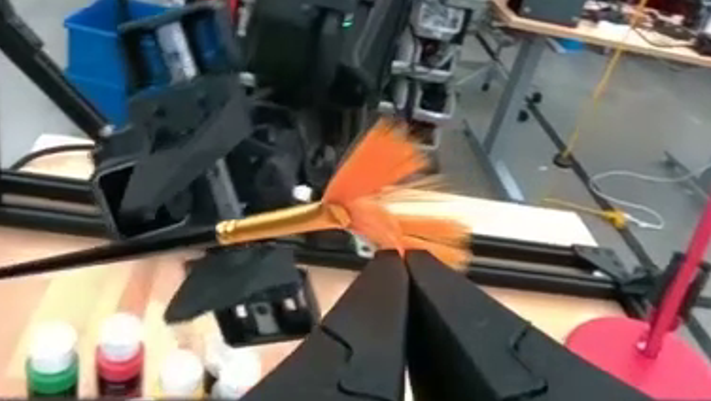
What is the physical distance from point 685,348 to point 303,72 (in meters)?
0.50

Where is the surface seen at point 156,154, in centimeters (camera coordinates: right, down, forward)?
(-8.2, -1.9, 24.9)

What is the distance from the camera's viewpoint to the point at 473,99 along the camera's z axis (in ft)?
10.86

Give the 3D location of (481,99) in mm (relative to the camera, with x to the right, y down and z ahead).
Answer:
(682, -553, 3334)

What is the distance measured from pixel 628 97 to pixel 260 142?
4.04 metres

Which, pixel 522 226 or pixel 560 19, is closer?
pixel 522 226

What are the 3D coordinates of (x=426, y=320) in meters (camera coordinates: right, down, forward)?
(0.010, 0.016, 0.084)

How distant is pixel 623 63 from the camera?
14.644 feet

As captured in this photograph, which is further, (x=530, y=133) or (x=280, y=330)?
(x=530, y=133)

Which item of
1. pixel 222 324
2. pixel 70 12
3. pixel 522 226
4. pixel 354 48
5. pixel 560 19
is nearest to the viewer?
pixel 222 324

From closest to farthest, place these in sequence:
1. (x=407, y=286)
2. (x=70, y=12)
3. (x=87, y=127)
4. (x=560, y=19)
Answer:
(x=407, y=286) < (x=87, y=127) < (x=560, y=19) < (x=70, y=12)

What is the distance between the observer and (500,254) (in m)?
0.74

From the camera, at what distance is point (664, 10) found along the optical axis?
8.503ft

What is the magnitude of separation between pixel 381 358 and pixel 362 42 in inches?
13.87

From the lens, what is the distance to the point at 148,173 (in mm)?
236

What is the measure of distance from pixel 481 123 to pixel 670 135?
1.24 m

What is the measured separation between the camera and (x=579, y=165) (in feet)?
9.63

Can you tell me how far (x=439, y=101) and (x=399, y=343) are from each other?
7.459 ft

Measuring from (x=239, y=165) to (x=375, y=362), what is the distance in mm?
248

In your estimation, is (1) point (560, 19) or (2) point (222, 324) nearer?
(2) point (222, 324)

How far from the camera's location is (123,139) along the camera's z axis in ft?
1.05

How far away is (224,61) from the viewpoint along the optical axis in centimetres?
28.4

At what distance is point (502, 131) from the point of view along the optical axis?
276.0cm
